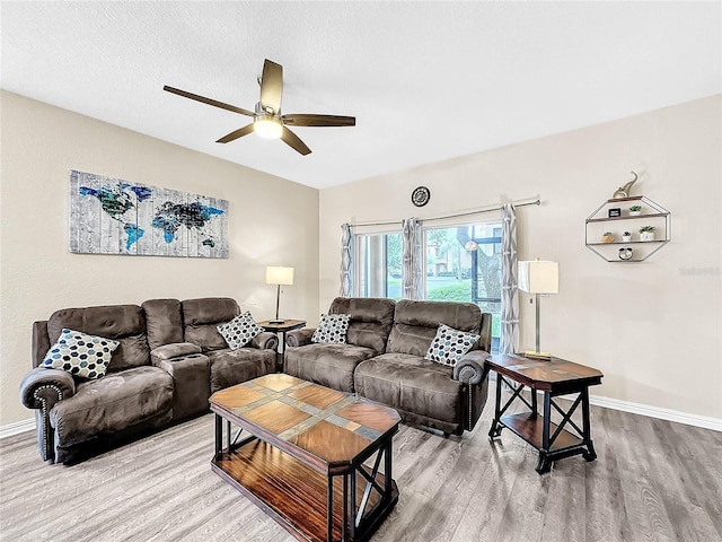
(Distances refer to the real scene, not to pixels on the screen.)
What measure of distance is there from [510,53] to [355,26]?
1.13 metres

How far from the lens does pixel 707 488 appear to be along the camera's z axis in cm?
200

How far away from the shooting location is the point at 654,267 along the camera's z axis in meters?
3.06

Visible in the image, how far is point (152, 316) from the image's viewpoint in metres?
3.29

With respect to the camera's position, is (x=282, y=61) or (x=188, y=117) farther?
(x=188, y=117)

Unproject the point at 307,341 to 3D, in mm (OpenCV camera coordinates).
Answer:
(-673, 885, 3932)

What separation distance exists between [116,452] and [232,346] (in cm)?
142

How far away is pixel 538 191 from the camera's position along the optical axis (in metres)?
3.69

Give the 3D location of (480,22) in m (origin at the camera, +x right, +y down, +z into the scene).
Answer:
(0.75, -1.57, 1.97)

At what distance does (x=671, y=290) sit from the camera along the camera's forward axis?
299cm

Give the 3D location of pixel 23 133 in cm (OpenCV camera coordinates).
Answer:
(-300, -122, 278)

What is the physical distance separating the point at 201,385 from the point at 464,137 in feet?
12.7

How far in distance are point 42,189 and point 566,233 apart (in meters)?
5.28

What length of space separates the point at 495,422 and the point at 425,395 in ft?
2.03

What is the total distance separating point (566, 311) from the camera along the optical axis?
11.5 ft

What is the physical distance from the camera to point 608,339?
3.27 metres

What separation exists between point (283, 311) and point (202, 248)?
1629 mm

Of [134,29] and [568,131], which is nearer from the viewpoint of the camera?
[134,29]

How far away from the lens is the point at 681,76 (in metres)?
2.54

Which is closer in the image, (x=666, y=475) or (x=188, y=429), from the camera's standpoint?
(x=666, y=475)

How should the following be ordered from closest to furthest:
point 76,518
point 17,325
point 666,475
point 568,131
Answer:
point 76,518, point 666,475, point 17,325, point 568,131

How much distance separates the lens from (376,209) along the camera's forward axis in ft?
16.8

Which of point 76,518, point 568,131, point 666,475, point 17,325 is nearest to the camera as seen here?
point 76,518
